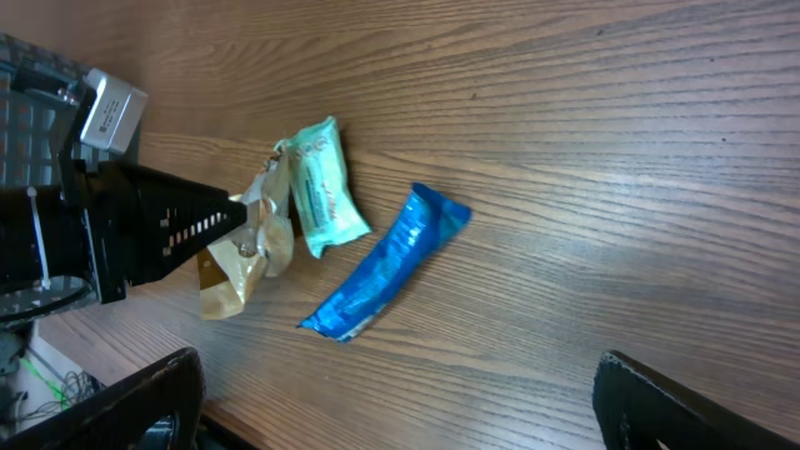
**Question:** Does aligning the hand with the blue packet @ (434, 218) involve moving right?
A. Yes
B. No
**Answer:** A

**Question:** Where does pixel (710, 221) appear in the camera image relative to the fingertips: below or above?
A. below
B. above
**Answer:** B

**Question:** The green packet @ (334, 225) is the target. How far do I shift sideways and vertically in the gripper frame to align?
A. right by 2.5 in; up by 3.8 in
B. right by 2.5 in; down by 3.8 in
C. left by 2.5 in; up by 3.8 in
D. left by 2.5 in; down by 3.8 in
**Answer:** D

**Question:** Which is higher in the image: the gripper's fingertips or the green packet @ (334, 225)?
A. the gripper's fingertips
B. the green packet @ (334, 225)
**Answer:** B

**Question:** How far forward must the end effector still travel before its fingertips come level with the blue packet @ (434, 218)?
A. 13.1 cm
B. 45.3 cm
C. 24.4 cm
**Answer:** C

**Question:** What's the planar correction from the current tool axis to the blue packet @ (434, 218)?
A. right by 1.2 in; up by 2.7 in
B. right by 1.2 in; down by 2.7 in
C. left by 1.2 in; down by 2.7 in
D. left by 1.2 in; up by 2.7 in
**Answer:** B

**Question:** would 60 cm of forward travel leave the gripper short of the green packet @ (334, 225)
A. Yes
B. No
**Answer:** B

